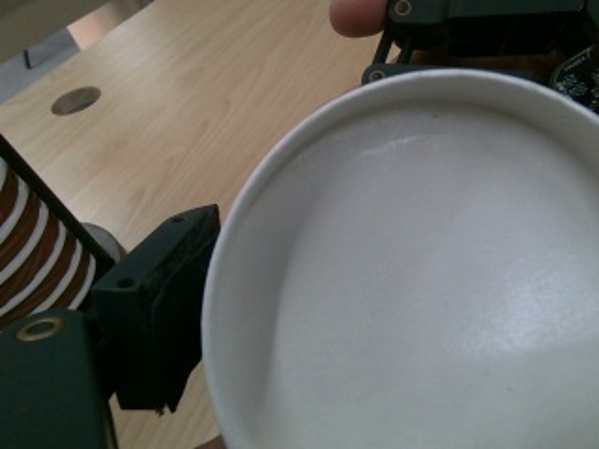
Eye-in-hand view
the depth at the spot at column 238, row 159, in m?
Approx. 0.320 m.
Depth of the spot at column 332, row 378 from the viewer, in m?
Approx. 0.077 m.
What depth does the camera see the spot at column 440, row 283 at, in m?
Approx. 0.076 m.
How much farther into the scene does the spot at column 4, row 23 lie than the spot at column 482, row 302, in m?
Approx. 1.295 m.
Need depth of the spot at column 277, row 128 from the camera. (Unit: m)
Approx. 0.336 m.
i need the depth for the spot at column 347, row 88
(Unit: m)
Approx. 0.355 m.
